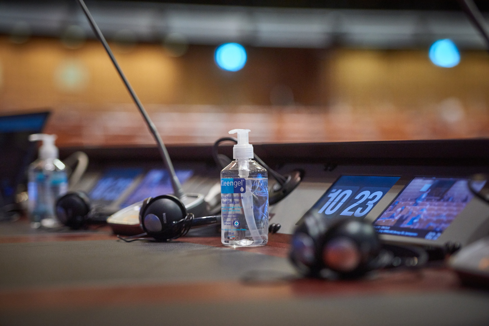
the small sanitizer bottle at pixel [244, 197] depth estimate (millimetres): 948
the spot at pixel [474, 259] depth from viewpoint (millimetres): 678
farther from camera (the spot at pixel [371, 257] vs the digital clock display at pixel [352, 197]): digital clock display at pixel [352, 197]
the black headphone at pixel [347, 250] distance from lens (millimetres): 702
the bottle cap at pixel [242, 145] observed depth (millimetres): 970
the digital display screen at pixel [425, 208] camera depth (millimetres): 881
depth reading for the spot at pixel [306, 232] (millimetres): 730
